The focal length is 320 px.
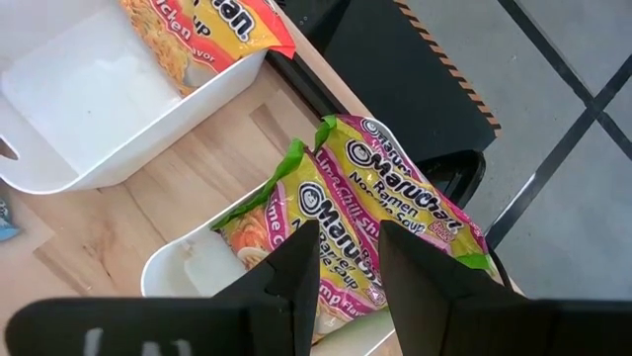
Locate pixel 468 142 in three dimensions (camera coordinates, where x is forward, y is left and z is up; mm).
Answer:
(1264, -602, 155)

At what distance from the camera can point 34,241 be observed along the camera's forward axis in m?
0.247

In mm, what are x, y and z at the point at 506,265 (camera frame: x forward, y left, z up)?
(1272, -760, -338)

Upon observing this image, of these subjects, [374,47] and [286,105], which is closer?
[286,105]

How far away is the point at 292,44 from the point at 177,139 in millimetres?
137

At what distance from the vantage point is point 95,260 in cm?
25.6

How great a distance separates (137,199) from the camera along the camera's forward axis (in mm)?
268

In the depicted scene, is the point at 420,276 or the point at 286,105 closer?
the point at 420,276

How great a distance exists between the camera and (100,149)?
0.259 meters

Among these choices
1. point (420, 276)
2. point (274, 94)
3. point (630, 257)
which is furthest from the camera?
point (630, 257)

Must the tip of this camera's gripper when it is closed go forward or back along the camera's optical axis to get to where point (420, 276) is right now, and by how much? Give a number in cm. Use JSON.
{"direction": "back", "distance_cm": 4.0}

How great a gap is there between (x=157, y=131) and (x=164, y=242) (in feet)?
0.344

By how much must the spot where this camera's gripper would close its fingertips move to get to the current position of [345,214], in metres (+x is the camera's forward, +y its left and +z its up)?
(0.103, -0.008, -0.003)

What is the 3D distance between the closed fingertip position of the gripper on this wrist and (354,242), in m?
0.104

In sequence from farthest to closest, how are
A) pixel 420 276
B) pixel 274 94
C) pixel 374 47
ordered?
pixel 374 47, pixel 274 94, pixel 420 276

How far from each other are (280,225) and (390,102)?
3.525 ft

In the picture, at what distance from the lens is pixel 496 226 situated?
1.280 meters

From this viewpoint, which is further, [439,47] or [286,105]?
[439,47]

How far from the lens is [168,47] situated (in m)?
0.233

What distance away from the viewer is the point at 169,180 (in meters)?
0.275

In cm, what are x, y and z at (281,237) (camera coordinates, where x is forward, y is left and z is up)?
(22.1, 2.5, -3.9)

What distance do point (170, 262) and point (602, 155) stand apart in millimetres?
1863

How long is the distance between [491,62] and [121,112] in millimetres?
1498

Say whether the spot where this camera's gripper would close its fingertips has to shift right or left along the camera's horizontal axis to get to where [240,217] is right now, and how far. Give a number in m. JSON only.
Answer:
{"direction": "left", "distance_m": 0.070}

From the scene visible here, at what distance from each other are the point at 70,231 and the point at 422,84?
48.47 inches

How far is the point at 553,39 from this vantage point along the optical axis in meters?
1.445

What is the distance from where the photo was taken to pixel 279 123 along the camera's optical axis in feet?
0.996
